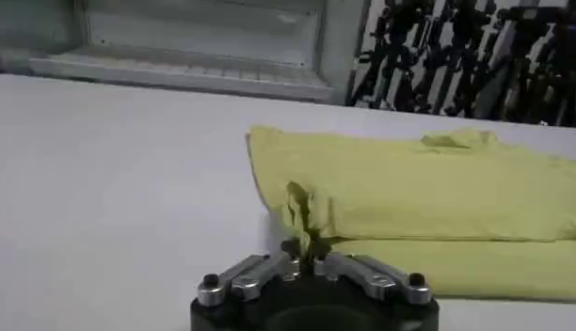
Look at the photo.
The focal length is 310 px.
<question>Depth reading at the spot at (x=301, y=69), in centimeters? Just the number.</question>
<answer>127.7</answer>
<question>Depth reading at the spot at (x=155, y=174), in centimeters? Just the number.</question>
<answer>29.7</answer>
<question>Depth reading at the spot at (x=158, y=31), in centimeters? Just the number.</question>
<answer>121.8</answer>
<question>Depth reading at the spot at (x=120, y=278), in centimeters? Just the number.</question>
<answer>18.3</answer>
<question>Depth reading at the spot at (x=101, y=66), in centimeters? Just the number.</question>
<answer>91.5</answer>
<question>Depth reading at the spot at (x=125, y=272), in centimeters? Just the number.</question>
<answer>18.8</answer>
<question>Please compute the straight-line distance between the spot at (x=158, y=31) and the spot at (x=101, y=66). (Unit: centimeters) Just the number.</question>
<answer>38.4</answer>
